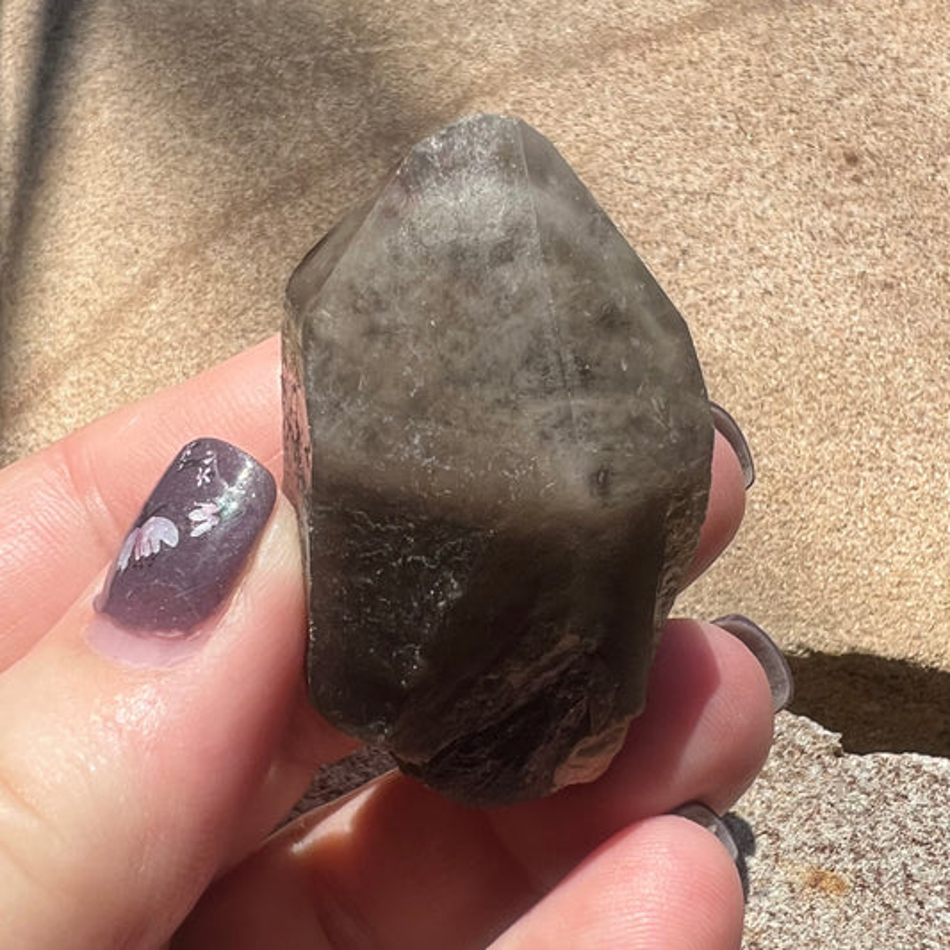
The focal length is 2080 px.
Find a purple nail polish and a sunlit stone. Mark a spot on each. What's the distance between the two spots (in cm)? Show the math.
Purple nail polish: at (189, 539), depth ~ 17.3 cm
Sunlit stone: at (487, 464), depth ~ 16.7 cm
Difference across the image ~ 2.5 cm
Depth difference = 17.3 - 16.7 = 0.6 cm
Straight-line distance = sqrt(difference across the image**2 + depth difference**2) = sqrt(2.5**2 + 0.6**2) = 2.6 cm
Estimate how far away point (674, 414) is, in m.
0.171
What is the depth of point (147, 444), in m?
0.217
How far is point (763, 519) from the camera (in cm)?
25.6
